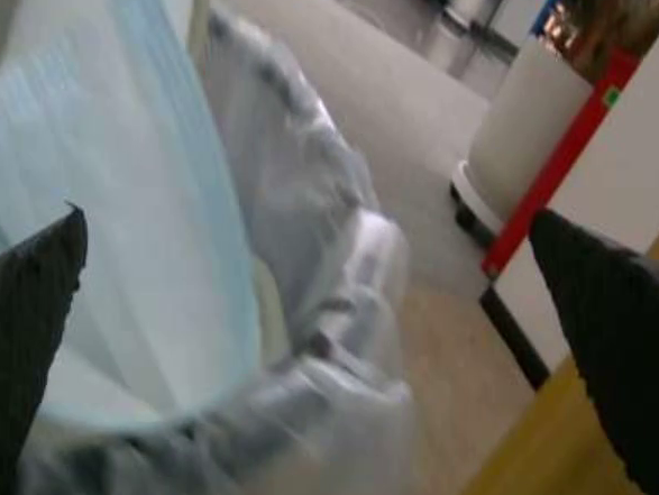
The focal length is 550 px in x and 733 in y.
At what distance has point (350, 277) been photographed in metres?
0.188

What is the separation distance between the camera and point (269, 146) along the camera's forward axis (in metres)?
0.239

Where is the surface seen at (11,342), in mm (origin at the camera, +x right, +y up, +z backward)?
(-53, -12, -85)

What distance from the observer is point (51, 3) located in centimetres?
20.4

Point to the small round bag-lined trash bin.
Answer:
[312,278]

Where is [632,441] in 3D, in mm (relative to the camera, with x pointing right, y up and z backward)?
(52, -25, -101)

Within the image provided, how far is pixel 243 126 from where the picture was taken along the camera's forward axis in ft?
0.805

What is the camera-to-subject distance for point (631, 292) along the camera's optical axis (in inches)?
3.95

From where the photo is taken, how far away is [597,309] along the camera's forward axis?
4.21 inches

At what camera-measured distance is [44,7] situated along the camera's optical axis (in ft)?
0.671

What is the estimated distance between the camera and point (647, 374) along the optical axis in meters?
0.096
